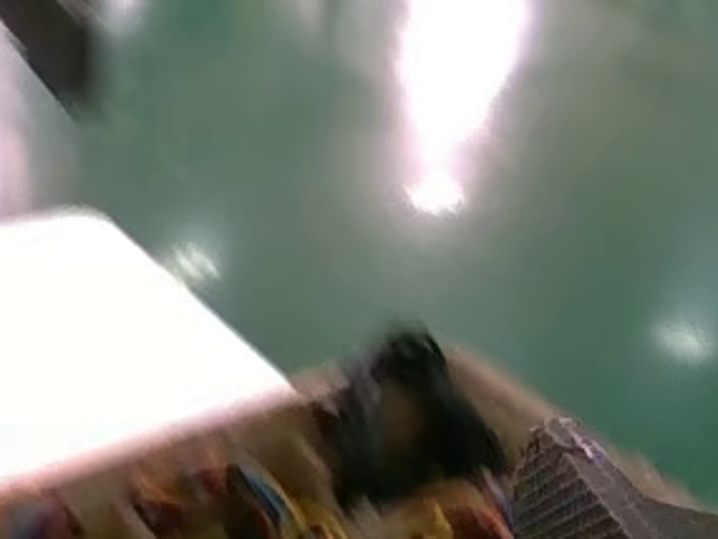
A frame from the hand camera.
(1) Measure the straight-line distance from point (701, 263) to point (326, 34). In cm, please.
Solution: That's roughly 157.5 centimetres.
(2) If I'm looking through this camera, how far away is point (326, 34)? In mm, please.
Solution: 3740 millimetres.
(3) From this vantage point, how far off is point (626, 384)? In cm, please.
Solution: Approximately 223.9 centimetres.
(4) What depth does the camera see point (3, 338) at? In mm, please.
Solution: 979 millimetres, roughly.
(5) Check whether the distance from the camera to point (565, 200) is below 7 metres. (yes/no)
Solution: yes
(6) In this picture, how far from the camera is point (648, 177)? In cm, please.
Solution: Close to 297.6 centimetres.
